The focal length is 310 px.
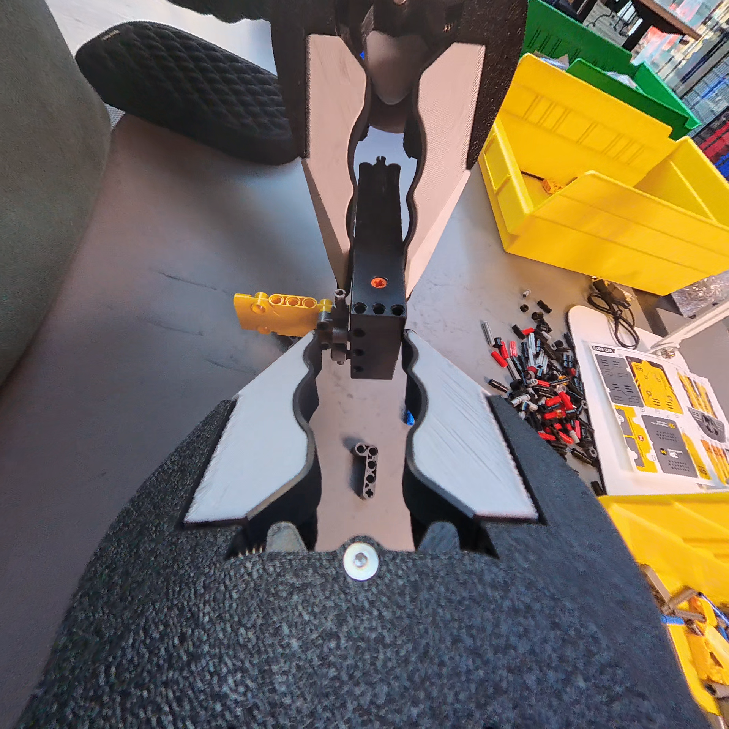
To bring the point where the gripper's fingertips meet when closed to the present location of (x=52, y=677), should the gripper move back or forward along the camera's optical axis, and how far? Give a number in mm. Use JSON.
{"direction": "back", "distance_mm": 110}

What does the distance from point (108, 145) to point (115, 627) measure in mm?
304

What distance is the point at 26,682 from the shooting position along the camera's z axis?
0.377ft

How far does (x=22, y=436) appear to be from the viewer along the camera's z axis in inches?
5.70

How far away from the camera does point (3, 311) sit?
14.5 cm

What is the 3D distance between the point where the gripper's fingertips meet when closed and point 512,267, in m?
0.261

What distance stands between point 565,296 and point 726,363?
26.1cm

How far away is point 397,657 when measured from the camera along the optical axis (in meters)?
0.042

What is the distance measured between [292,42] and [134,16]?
0.362 metres

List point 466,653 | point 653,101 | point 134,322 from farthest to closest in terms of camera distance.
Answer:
1. point 653,101
2. point 134,322
3. point 466,653

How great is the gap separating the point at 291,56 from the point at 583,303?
0.363 metres

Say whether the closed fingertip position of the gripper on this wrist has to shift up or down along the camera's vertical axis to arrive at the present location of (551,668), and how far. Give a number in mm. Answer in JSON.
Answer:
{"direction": "down", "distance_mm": 55}

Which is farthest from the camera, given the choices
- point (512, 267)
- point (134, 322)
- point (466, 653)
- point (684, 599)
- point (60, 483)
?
point (512, 267)

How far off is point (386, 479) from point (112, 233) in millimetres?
241

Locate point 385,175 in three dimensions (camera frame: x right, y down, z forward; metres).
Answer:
(0.012, -0.106, 0.172)

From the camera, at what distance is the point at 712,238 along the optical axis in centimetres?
31.3

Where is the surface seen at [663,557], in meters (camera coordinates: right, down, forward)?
(0.195, 0.126, 0.199)

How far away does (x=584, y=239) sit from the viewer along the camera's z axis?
0.320 meters

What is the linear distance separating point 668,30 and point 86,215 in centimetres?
369.0

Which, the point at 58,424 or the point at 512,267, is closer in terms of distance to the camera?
the point at 58,424

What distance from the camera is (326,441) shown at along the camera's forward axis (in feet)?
0.623

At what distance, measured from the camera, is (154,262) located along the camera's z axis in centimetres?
20.4

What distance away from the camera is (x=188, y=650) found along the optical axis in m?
0.042

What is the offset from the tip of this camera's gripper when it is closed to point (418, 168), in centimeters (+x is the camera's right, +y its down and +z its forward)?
(2.5, -7.6, -1.2)

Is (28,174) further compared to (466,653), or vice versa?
(28,174)

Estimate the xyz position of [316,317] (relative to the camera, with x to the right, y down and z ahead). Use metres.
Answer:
(-0.024, -0.023, 0.152)

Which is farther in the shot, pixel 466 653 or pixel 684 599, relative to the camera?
pixel 684 599
